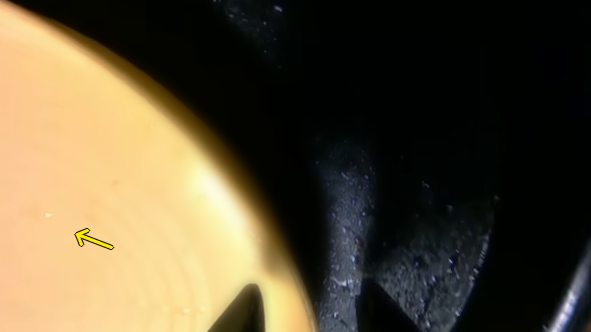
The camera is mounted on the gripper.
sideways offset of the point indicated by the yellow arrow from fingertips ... left by 2.5 inches
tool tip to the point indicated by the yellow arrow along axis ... 0.7 inches
